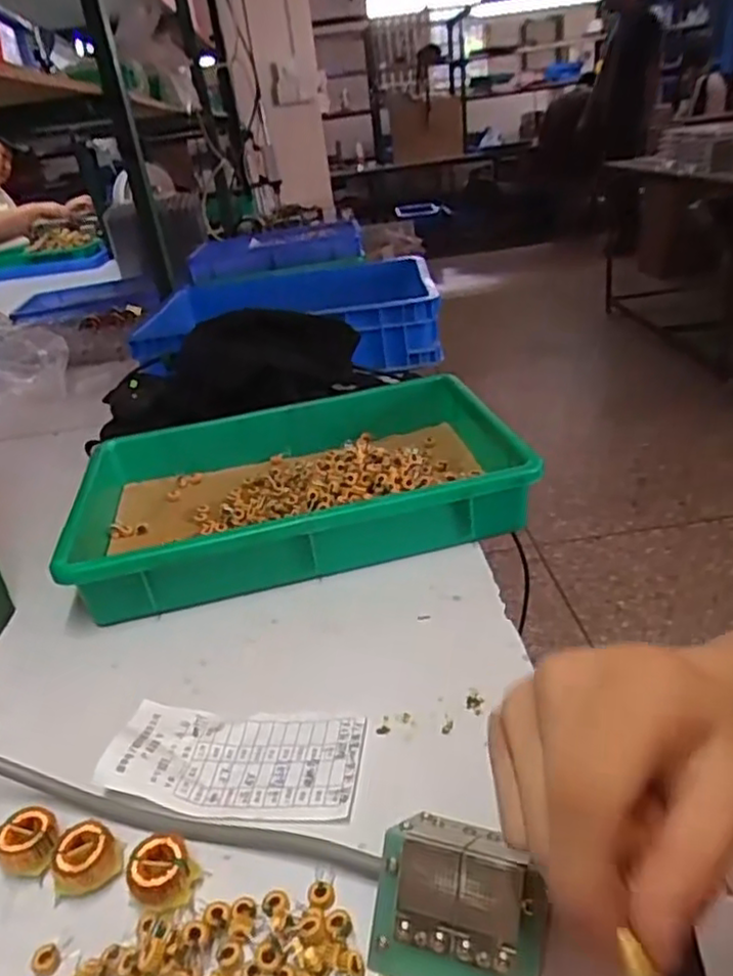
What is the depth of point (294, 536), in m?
0.593
